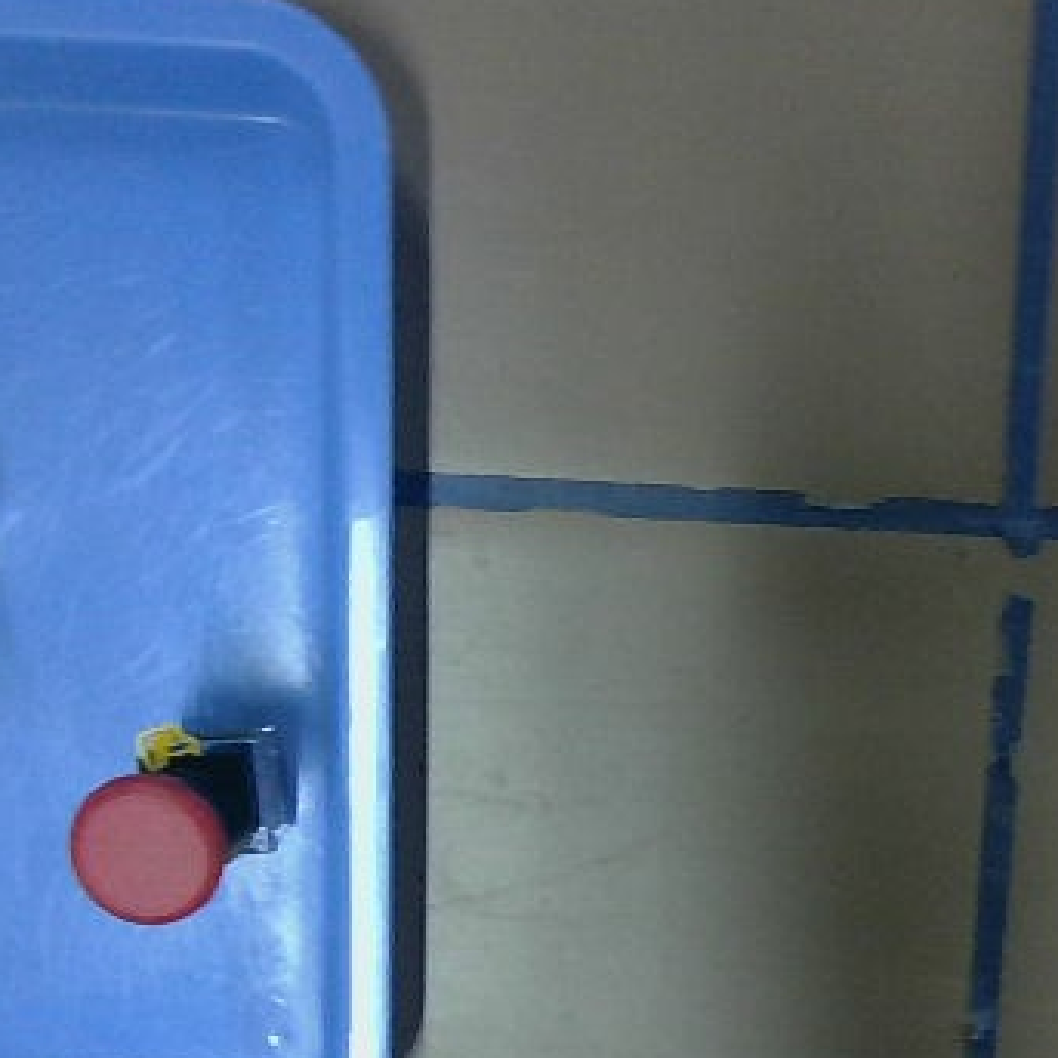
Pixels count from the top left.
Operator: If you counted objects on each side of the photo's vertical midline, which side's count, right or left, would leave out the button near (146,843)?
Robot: right
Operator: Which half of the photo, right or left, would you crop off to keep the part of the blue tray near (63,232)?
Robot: right
